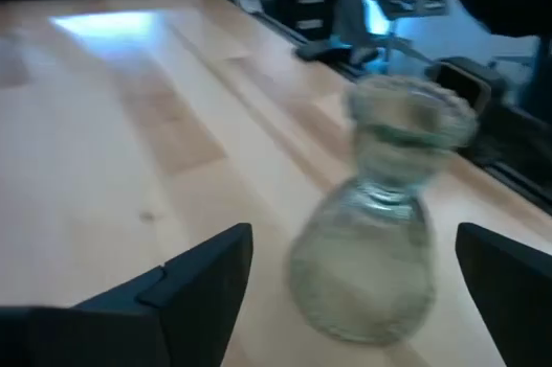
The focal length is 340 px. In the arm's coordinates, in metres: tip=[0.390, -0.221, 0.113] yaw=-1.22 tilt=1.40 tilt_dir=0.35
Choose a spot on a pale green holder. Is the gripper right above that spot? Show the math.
Pale green holder: pixel (378, 216)
Spot straight below the gripper: (352, 350)
Error right in the image ~ 0.010 m
Error up in the image ~ 0.019 m
Image right, in the arm's axes = (cos(yaw), sin(yaw)) = (cos(-1.22), sin(-1.22)) = (0.344, -0.939)
Image up, in the arm's axes = (-sin(yaw), cos(yaw)) = (0.939, 0.344)
Move = error right * image right + error up * image up = 0.010 * (0.344, -0.939) + 0.019 * (0.939, 0.344) = (0.021, -0.003) m
Goal = tip + move = (0.390, -0.221) + (0.021, -0.003) = (0.411, -0.224) m
Length of the move = sqrt(0.021**2 + (-0.003)**2) = 0.021 m
Lined up (within 0.02 m)? 0.021 >= 0.02, so no
